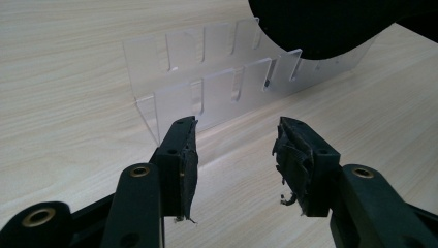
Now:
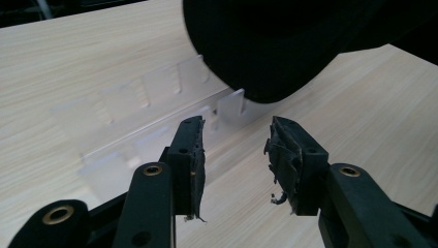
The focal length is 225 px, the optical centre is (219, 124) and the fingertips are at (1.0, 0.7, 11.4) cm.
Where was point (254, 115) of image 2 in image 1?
[301, 84]
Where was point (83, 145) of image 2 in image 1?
[138, 89]
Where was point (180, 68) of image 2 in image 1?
[237, 27]
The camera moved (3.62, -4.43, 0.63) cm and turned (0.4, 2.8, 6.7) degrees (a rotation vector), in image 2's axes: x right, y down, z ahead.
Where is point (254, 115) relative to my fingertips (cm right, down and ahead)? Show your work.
In image 1: (301, 84)
Lens distortion: small
Corrected for the turn = (301, 84) rotated by (-0.4, -2.8, -6.7) degrees = (284, 78)
Shift in y = 78 − 115 = -37 px
Pixels from centre = 78 − 124 = -46 px
Depth = (focal length × move down − pixels from centre × move ahead) ÷ shift = (225 × (-4.43) − (-46) × 0.63) ÷ (-37) = (-996.75 − (-28.98)) ÷ (-37) = -967.77 ÷ (-37) = 26.2 cm
Right of the camera = (x − centre x) × depth ÷ focal length = (254 − 219) × 26.2 ÷ 225 = 4.1 cm
Down from the camera = (y − centre y) × depth ÷ focal length = (115 − 124) × 26.2 ÷ 225 = -1.0 cm
From the fingertips = (right, down, depth) − fingertips = (4.1, -1.0, 26.2) − (1.0, 0.7, 11.4) = (3.1, -1.7, 14.8) cm
Between the fingers? no
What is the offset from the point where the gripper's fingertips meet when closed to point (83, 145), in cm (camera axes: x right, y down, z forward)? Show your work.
In image 1: (138, 89)
Lens distortion: small
Corrected for the turn = (138, 89) rotated by (-0.4, -2.8, -6.7) degrees = (122, 100)
Shift in y = 100 − 145 = -45 px
Pixels from centre = 100 − 124 = -24 px
Depth = (focal length × move down − pixels from centre × move ahead) ÷ shift = (225 × (-4.43) − (-24) × 0.63) ÷ (-45) = (-996.75 − (-15.12)) ÷ (-45) = -981.63 ÷ (-45) = 21.8 cm
Right of the camera = (x − centre x) × depth ÷ focal length = (83 − 219) × 21.8 ÷ 225 = -13.2 cm
Down from the camera = (y − centre y) × depth ÷ focal length = (145 − 124) × 21.8 ÷ 225 = 2.0 cm
From the fingertips = (right, down, depth) − fingertips = (-13.2, 2.0, 21.8) − (1.0, 0.7, 11.4) = (-14.2, 1.3, 10.4) cm
Between the fingers? no
